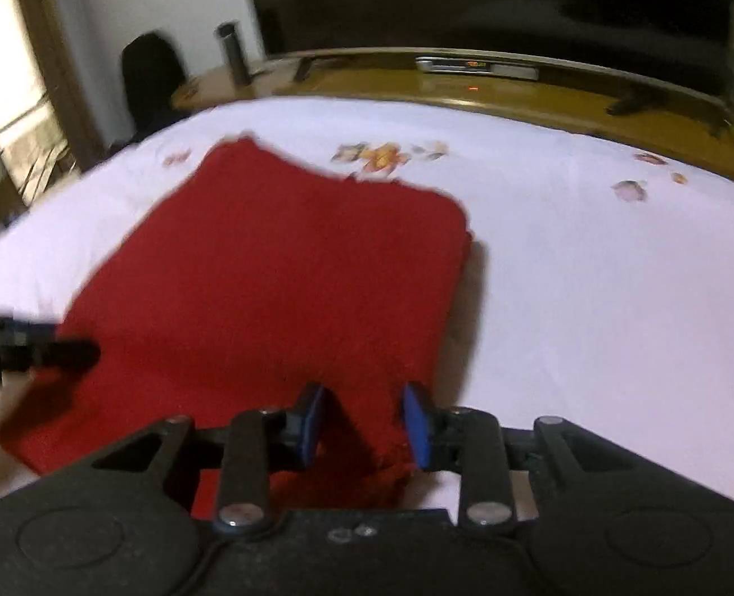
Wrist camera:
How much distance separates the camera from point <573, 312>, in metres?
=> Roughly 0.172 m
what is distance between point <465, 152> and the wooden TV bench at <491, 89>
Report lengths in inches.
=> Roughly 22.8 in
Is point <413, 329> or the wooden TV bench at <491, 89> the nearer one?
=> Point <413, 329>
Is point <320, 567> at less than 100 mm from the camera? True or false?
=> True
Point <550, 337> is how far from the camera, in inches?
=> Roughly 6.4 in
